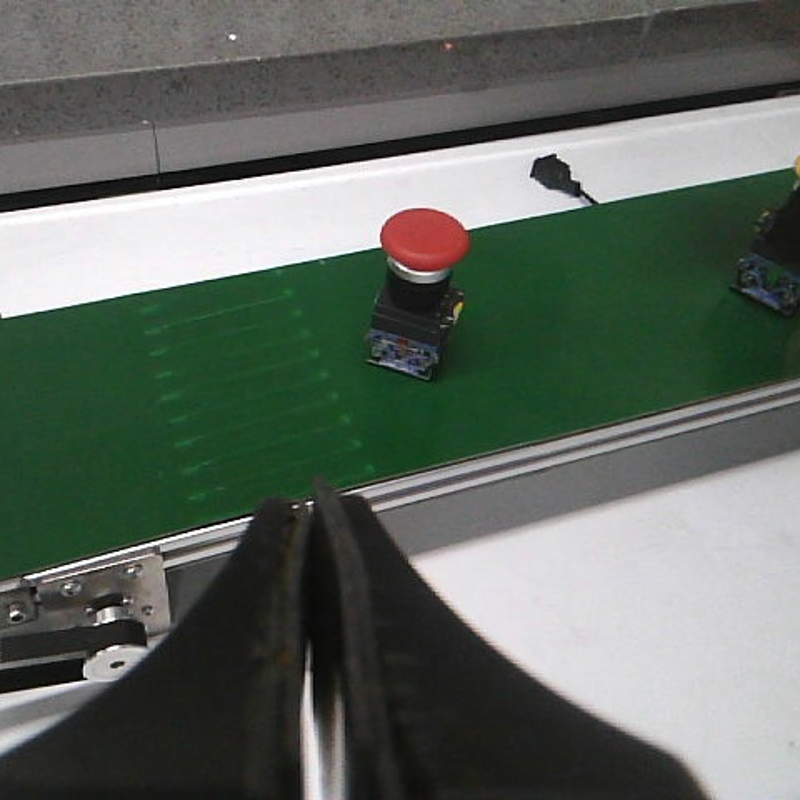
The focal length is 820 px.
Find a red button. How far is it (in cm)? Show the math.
Position in the image: (425, 240)
Opposite edges: (380, 240), (469, 240)
Apparent span = 469 - 380 = 89 px
Actual span ≈ 3.6 cm
Depth = focal length · actual span / apparent span = 820 · 3.6 / 89 = 33.2 cm
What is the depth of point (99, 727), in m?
0.063
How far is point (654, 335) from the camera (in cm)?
41.4
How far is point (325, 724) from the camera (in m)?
0.112
